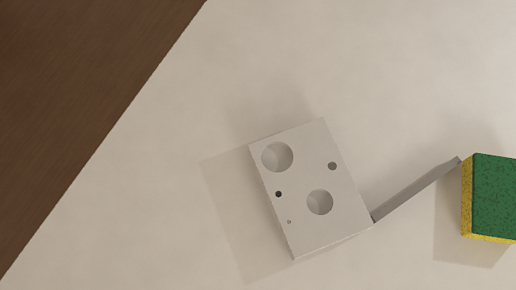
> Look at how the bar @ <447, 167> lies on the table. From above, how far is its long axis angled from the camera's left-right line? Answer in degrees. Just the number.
34
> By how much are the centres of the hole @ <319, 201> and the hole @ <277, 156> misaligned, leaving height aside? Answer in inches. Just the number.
3
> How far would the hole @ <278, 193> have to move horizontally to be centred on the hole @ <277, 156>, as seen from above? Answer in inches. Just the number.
2
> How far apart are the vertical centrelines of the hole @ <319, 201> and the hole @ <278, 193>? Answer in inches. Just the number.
2
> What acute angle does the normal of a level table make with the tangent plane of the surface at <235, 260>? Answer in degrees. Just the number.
90
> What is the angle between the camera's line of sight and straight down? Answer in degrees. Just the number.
18
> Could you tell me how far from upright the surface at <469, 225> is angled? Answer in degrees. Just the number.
2
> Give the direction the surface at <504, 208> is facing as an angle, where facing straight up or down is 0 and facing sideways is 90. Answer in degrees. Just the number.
0
